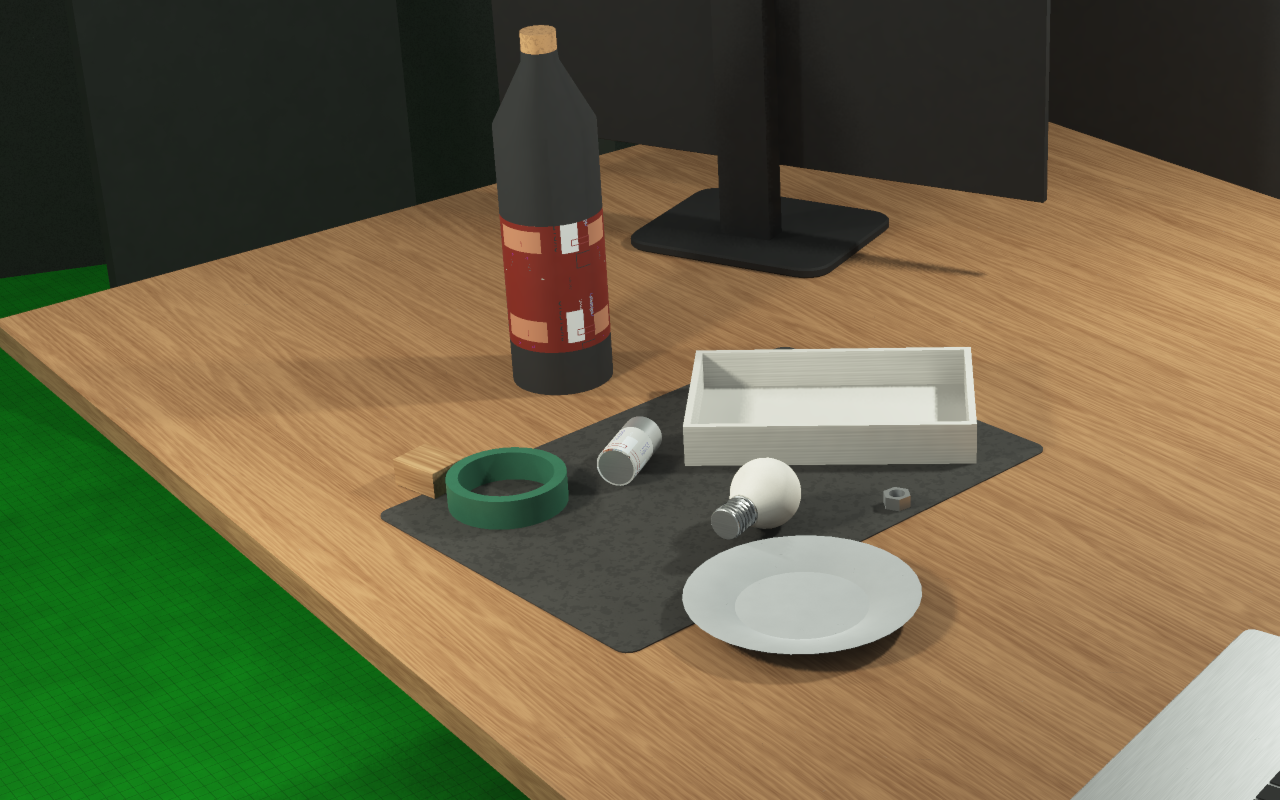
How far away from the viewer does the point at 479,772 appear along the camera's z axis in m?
2.81

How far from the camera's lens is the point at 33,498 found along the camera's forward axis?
3529 mm

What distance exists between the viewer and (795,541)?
177.7 centimetres

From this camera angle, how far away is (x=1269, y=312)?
84.52 inches

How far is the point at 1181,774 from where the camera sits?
1.48m

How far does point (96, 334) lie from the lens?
2.25 metres

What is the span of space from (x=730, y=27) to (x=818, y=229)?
0.23 m

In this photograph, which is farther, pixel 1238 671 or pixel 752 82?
pixel 752 82

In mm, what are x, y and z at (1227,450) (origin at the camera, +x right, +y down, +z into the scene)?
(466, 40, 1905)

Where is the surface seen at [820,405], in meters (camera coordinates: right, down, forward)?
(0.151, 0.005, 2.012)

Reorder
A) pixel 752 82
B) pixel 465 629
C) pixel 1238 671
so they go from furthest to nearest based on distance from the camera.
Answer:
pixel 752 82, pixel 465 629, pixel 1238 671

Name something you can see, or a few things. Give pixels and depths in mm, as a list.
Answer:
- bulb (758, 498): 1790 mm

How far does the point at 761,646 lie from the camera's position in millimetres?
1644

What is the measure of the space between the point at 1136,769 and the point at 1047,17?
0.86m

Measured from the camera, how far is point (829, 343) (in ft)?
7.02

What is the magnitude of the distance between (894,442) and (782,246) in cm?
46.8

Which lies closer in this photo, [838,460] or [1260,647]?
[1260,647]

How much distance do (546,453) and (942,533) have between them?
0.32 metres
